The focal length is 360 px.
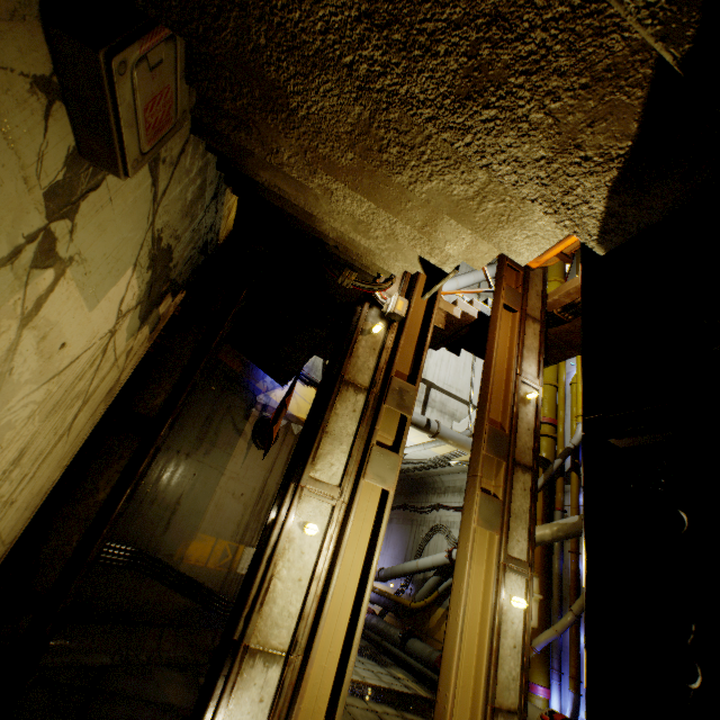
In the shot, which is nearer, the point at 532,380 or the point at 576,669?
the point at 532,380

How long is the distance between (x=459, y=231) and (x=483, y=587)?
4.81m

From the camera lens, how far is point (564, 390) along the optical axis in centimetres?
1373

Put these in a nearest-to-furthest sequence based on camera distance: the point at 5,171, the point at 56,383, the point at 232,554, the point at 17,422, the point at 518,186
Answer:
the point at 518,186 → the point at 5,171 → the point at 17,422 → the point at 56,383 → the point at 232,554

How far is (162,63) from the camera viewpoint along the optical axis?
57.6 inches

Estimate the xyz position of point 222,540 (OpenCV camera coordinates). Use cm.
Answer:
(-302, 396, 789)

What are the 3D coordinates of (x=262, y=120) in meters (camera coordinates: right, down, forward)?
(-0.47, -1.16, 1.74)

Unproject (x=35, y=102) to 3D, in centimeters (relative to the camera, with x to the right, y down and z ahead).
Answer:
(-114, -90, 126)

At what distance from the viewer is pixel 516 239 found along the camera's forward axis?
5.30ft

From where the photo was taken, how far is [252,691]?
336cm

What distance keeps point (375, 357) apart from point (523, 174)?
4.13 metres

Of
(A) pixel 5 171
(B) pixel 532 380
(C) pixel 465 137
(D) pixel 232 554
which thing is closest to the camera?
(C) pixel 465 137

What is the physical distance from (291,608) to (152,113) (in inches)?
167

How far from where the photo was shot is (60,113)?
1.38 meters

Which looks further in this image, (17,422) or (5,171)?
(17,422)

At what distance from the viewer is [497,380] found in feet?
20.5

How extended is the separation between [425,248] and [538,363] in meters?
5.22

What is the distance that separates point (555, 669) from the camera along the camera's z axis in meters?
9.67

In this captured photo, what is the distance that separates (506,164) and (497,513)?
16.6 ft

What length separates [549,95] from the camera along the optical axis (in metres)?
0.95

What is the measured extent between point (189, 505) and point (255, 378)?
3054 mm

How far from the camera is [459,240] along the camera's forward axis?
200 cm

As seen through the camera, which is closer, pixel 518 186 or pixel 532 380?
pixel 518 186
